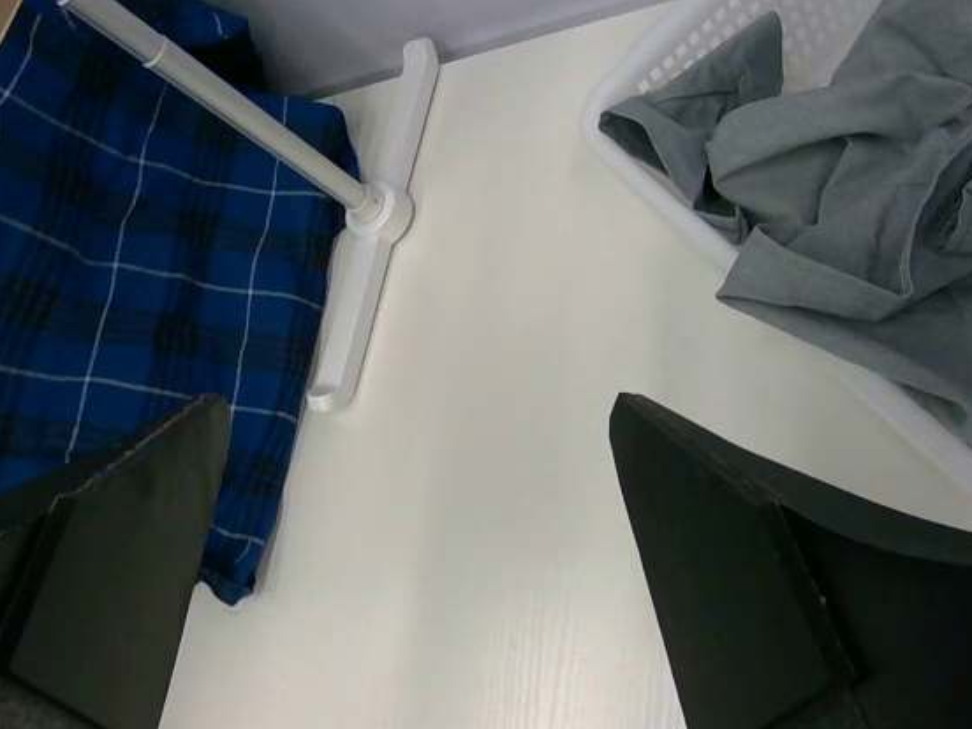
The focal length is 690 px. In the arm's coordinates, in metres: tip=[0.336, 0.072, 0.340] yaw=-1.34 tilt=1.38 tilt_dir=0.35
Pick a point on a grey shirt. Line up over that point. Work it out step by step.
Grey shirt: pixel (858, 150)
Spot straight below the gripper: (714, 567)
Gap right in the image ≈ 0.124 m
Gap up in the image ≈ 0.183 m
Image right, in the arm's axes = (cos(yaw), sin(yaw)) = (cos(-1.34), sin(-1.34)) = (0.229, -0.973)
Image up, in the arm's axes = (-sin(yaw), cos(yaw)) = (0.973, 0.229)
Move = gap right × image right + gap up × image up = 0.124 × (0.229, -0.973) + 0.183 × (0.973, 0.229) = (0.206, -0.079) m
Goal = tip + move = (0.336, 0.072) + (0.206, -0.079) = (0.542, -0.007) m
Length of the move = √(0.206² + (-0.079)²) = 0.221 m
Lined up before moving (within 0.02 m)? 0.221 ≥ 0.02, so no
